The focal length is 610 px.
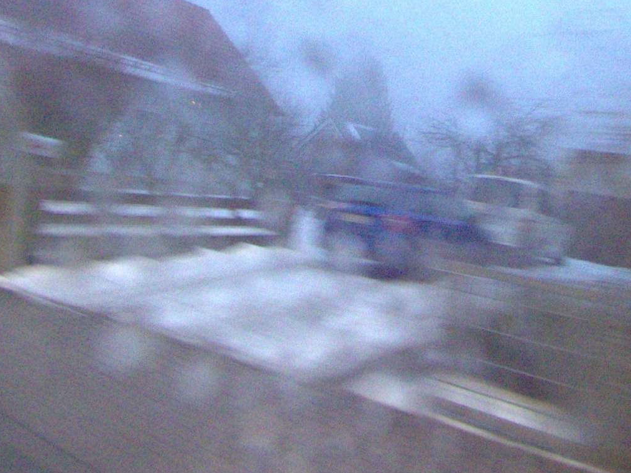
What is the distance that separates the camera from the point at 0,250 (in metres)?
6.99

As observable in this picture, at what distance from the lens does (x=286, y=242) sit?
10570mm

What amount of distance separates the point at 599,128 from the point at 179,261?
6.01m

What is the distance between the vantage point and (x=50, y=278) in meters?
7.22

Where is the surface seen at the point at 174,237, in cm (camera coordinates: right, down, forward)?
(-185, 1, 868)

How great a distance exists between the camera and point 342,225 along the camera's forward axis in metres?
9.19

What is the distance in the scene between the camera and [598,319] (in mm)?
3375

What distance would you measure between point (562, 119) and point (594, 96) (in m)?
0.26

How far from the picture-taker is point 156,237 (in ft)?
27.5

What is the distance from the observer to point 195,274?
8097 millimetres

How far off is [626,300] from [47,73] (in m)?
12.4

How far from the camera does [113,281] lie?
7.36 metres

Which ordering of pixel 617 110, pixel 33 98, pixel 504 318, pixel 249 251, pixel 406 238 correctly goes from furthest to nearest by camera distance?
pixel 33 98
pixel 249 251
pixel 406 238
pixel 504 318
pixel 617 110

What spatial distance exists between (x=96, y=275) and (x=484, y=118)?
2679 centimetres

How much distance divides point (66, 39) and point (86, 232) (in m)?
6.65

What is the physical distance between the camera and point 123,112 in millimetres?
13519

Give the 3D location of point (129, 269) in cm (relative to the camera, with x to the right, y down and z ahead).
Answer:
(-217, 36, 782)

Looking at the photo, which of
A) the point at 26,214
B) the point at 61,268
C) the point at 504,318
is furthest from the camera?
the point at 61,268

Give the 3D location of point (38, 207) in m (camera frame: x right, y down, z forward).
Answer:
(-2.95, -0.32, 7.25)

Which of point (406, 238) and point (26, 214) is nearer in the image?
point (26, 214)

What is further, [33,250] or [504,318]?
[33,250]

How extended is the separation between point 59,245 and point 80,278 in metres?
0.42
